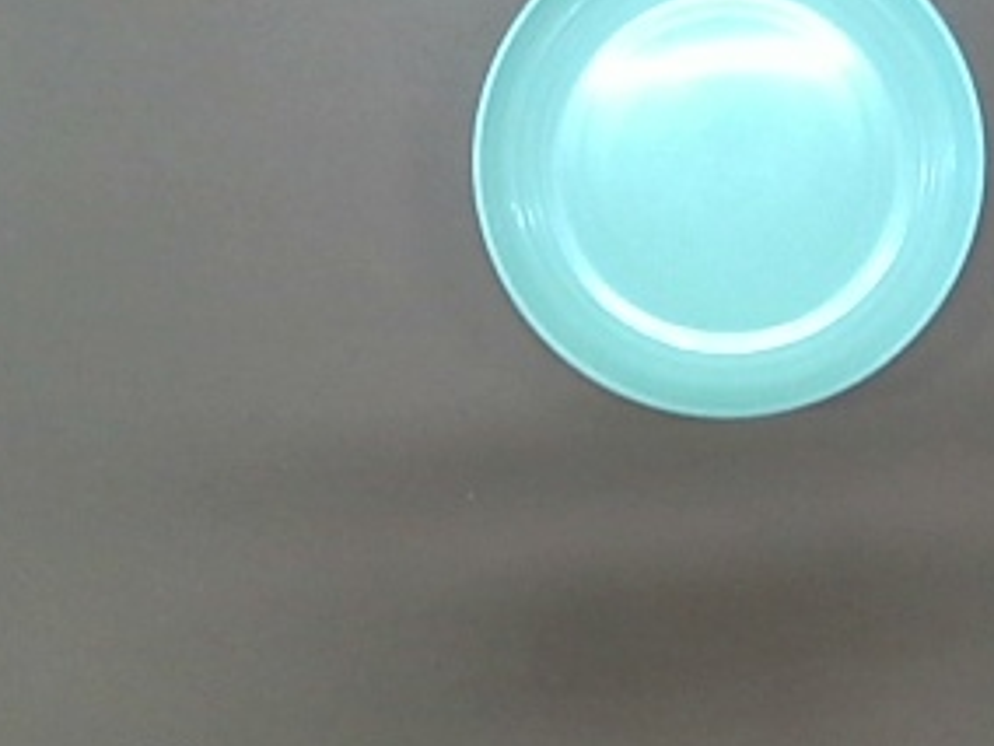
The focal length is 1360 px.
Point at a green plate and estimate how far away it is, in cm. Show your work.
Position in the image: (729, 117)
Edges: (474, 161), (981, 161)
Size in the image = 981 − 474 = 507 px
True size ≈ 19.7 cm
Depth = focal length × true size ÷ size in the image = 1360 × 19.7 ÷ 507 = 52.8 cm
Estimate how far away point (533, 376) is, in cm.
55.8
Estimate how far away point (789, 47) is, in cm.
54.0
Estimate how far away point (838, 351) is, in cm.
54.1
